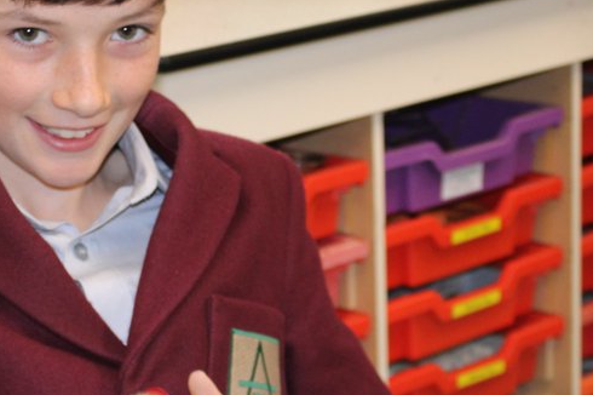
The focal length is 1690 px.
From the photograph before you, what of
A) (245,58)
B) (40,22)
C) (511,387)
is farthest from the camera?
(511,387)

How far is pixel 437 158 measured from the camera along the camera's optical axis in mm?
2039

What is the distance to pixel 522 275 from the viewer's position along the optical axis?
7.14 feet

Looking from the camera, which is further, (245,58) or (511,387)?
(511,387)

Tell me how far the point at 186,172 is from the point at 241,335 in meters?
0.13

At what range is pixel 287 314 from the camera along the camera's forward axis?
4.24 ft

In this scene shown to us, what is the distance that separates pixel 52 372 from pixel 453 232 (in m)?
1.00

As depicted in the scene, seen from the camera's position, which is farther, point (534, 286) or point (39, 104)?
point (534, 286)

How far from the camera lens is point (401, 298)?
2.04m

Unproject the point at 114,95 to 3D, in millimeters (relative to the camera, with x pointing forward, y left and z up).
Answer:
(1167, 126, 71)

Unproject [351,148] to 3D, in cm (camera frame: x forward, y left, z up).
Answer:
(196, -6, 6)

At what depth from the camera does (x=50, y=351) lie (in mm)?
1152

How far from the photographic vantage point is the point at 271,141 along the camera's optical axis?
188 centimetres

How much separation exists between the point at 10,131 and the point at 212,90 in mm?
526

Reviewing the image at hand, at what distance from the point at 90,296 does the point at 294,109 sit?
0.61 m

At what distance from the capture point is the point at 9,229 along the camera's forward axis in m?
1.15

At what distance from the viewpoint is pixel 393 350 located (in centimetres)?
211

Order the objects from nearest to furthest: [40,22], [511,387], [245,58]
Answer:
[40,22]
[245,58]
[511,387]

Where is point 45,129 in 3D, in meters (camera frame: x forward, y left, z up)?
(1.17, 0.17, 0.05)

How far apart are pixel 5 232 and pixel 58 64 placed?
0.40 feet

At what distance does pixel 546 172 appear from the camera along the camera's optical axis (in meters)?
2.24

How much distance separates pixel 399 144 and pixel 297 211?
78cm
